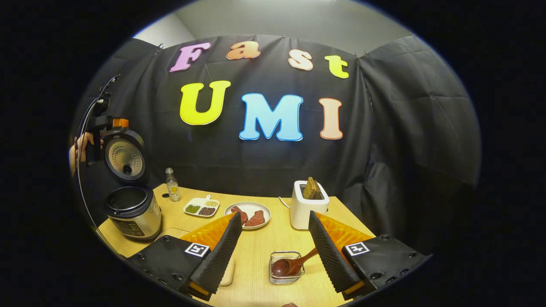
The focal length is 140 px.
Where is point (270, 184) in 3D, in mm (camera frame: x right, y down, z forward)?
(-15, 216, 841)

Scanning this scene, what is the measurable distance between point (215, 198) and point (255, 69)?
3.063 feet

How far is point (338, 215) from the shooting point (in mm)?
537

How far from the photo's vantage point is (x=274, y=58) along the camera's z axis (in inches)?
29.28

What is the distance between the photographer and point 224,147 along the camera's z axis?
78.7 cm

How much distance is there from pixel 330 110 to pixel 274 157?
50.5 cm

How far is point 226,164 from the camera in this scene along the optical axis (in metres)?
0.801

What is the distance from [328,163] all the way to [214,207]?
737 millimetres

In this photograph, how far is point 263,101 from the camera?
0.772m

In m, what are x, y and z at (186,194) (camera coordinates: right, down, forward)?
(-0.513, 0.275, 0.668)

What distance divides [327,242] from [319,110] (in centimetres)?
86.8

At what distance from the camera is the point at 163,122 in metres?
0.690

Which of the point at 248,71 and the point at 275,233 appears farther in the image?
the point at 248,71

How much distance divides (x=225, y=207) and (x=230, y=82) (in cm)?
82.5

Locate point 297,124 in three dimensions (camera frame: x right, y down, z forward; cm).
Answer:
(14.7, -19.9, 79.6)

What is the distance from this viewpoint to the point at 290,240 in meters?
0.394

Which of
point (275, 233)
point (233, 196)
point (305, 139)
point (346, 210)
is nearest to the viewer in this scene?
point (275, 233)

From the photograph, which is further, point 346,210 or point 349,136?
point 349,136

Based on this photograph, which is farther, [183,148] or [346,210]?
[183,148]

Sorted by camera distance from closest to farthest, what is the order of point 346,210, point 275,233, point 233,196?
point 275,233
point 346,210
point 233,196

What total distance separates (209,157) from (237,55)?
83.5 centimetres

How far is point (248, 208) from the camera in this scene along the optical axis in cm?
59.6

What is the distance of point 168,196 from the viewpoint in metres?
0.590
